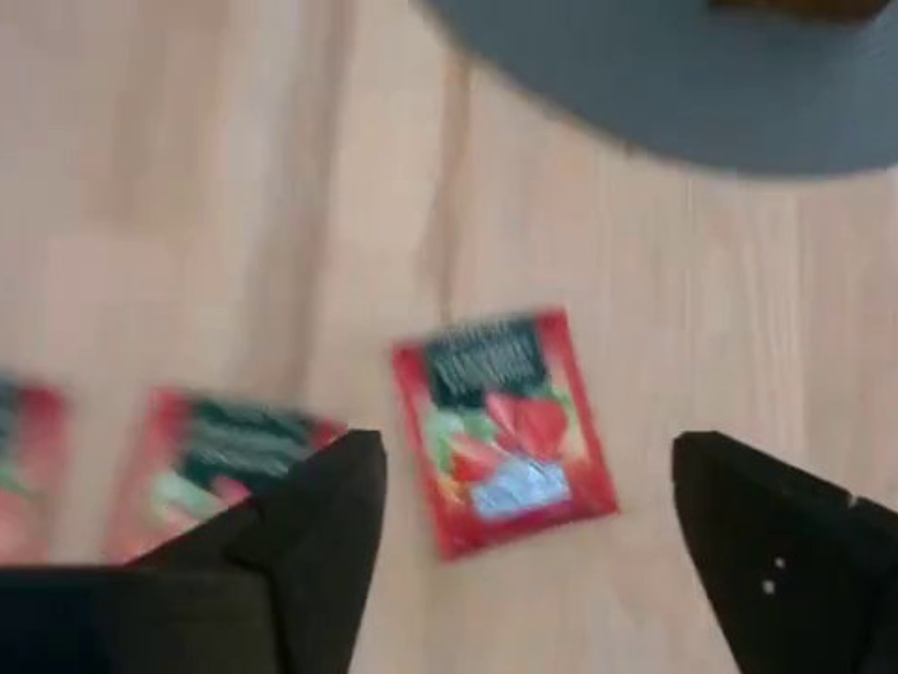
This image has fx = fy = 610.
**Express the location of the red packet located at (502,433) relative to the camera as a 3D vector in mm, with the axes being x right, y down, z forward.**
11, 34, 212

